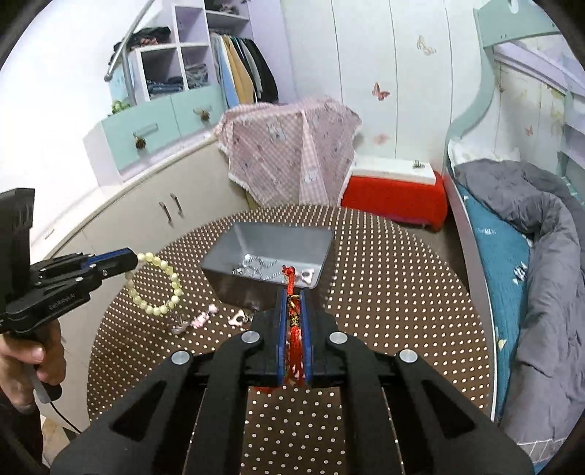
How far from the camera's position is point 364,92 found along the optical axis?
1.239 m

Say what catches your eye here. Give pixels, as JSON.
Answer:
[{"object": "pale green bead bracelet", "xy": [155, 283]}]

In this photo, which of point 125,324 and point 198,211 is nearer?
point 125,324

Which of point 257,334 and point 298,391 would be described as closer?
point 257,334

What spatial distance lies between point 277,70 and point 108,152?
1.226 meters

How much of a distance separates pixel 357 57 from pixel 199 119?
108.4 cm

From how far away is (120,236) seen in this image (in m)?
0.647

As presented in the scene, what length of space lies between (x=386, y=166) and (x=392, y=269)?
125.5cm

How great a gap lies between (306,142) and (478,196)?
893 mm

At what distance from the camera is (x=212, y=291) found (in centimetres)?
30.2

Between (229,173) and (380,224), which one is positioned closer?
(380,224)

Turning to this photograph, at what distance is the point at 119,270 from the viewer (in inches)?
6.26

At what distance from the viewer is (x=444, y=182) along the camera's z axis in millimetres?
1249

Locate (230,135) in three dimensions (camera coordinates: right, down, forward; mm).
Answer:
(-307, -519, 1029)

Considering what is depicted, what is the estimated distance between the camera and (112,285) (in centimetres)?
62.8

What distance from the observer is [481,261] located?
59.6 cm

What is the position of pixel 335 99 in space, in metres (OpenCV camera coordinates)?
(0.307, -0.977, 1.347)

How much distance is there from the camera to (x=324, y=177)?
102.0 centimetres
